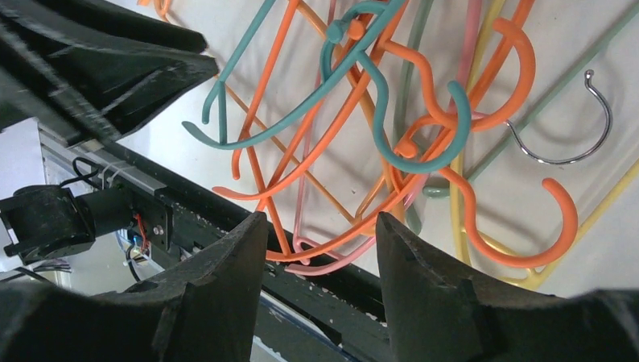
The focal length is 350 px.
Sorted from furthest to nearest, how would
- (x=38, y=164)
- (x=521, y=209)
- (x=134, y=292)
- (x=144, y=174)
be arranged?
(x=38, y=164) > (x=144, y=174) > (x=521, y=209) > (x=134, y=292)

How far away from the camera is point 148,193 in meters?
0.49

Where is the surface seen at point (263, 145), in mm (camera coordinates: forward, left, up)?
(354, 57, 36)

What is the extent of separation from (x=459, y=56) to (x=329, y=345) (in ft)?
0.98

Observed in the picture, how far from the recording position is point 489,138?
0.769ft

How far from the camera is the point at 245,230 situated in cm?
11.7

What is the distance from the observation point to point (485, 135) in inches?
9.25

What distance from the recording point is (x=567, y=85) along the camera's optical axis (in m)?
0.20

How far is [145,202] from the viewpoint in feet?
1.61

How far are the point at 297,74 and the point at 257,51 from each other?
52 millimetres

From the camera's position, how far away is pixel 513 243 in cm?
24.1

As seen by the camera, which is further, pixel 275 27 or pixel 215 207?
pixel 215 207

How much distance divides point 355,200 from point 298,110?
98mm

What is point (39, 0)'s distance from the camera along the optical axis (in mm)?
192

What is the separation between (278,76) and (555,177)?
9.29 inches

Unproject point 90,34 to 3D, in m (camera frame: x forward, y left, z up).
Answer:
(0.183, 0.121, 0.077)

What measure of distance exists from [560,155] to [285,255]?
0.750 ft

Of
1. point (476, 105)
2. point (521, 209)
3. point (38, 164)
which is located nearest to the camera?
point (476, 105)

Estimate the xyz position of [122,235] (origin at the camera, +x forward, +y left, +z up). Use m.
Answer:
(0.573, 0.323, -0.090)

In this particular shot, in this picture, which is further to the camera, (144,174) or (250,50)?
(144,174)

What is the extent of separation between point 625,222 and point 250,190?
0.31 m

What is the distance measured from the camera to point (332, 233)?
1.083 feet

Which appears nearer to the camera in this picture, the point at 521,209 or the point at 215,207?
the point at 521,209
